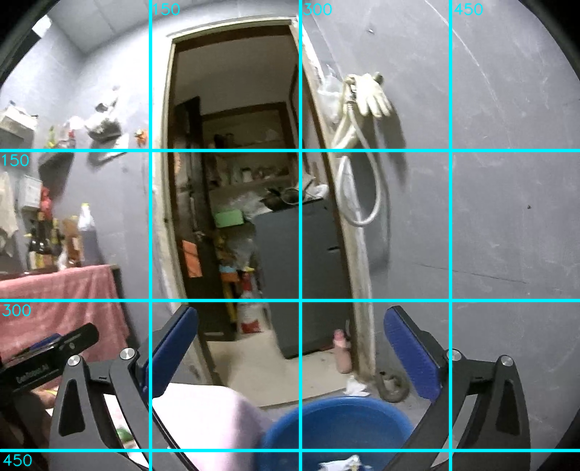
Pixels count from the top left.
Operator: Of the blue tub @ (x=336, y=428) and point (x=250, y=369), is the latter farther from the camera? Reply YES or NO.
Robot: YES
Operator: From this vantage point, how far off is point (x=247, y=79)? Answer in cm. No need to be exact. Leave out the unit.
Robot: 156
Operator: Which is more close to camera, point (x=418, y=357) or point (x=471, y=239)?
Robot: point (x=418, y=357)
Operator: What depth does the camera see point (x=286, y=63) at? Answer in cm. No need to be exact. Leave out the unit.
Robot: 142
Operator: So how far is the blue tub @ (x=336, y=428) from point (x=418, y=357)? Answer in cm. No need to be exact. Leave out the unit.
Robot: 48
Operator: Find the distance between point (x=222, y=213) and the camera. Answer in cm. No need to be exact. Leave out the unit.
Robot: 188
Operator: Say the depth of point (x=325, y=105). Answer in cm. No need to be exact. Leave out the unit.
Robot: 74
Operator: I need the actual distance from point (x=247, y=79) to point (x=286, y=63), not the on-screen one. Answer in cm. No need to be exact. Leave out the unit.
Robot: 38
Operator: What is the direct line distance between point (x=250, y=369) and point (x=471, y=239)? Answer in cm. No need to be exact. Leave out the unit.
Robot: 125
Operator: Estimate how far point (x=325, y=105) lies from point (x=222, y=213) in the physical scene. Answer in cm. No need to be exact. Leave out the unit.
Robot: 138
